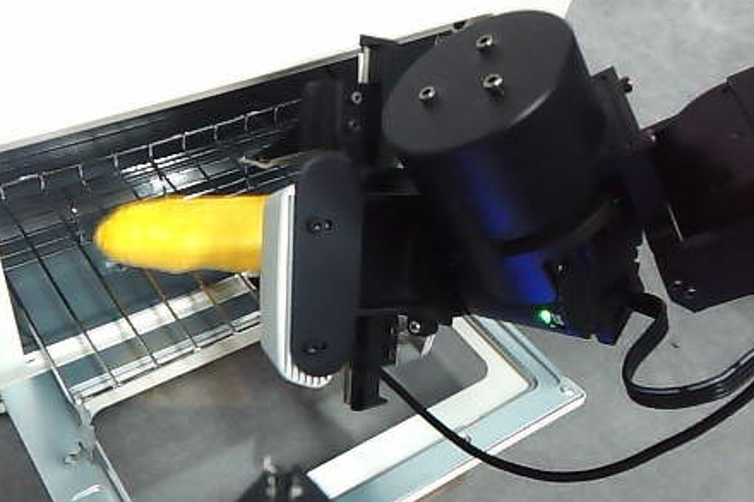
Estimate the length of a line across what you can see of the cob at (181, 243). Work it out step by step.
Real size: about 3.6 cm
Edge pixels: (181, 197), (181, 271)
Size in the image = 271 - 197 = 74 px
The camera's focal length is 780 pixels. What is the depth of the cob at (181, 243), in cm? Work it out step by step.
Distance from the camera = focal length * real size / size in the image = 780 * 3.6 / 74 = 37.9 cm
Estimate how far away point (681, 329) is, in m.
0.557
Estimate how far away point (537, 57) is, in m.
0.218
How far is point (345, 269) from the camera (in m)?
0.259
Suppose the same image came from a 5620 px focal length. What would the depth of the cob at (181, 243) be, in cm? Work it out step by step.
Distance from the camera = focal length * real size / size in the image = 5620 * 3.6 / 74 = 273.4 cm
